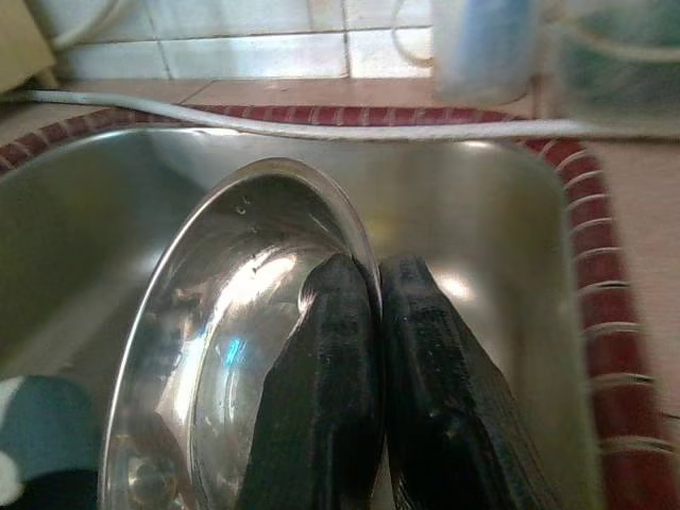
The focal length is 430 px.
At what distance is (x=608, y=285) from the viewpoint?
0.493ft

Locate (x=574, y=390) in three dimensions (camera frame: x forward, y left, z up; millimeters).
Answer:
(139, -77, -47)

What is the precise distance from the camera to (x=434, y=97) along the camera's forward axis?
29.6cm

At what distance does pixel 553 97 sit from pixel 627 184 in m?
0.081

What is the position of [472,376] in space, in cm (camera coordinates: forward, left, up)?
(6.1, -1.9, -1.8)

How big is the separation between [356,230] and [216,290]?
108 millimetres

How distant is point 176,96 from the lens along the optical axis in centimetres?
37.1

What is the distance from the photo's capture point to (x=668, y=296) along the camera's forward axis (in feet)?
0.458

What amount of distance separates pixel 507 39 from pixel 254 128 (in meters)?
0.179

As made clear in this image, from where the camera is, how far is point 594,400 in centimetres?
12.4

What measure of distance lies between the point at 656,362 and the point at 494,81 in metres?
0.203

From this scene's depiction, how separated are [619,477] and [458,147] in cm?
20.1

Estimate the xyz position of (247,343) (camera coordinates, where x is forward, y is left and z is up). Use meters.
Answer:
(0.179, 0.038, -0.040)

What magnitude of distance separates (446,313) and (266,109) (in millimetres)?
286

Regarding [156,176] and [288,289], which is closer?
[288,289]

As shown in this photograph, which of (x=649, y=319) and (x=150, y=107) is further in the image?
(x=150, y=107)

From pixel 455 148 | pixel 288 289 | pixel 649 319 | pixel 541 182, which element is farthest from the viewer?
pixel 455 148

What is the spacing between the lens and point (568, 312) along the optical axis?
0.162 metres

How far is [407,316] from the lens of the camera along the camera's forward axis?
72mm

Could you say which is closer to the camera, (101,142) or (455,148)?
(455,148)

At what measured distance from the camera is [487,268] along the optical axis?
297mm

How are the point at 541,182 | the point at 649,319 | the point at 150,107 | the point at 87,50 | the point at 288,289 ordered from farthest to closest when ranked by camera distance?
1. the point at 87,50
2. the point at 150,107
3. the point at 541,182
4. the point at 288,289
5. the point at 649,319

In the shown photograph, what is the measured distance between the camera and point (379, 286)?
8.9cm
